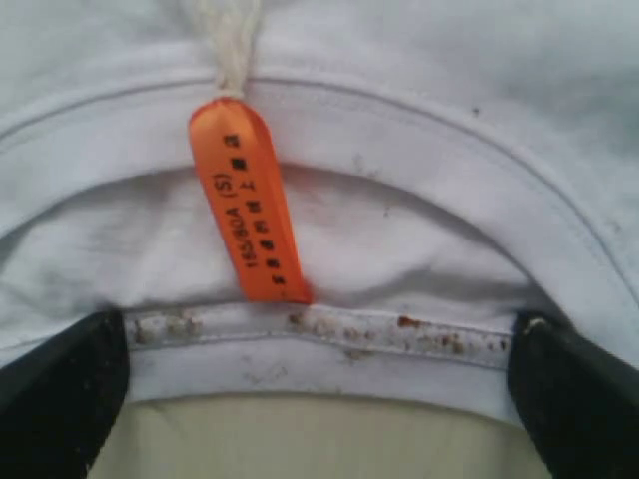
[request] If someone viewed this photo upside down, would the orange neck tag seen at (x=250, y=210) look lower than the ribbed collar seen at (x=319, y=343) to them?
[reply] Yes.
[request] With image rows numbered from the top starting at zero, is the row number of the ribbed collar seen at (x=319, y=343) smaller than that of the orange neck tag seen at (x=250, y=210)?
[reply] No.
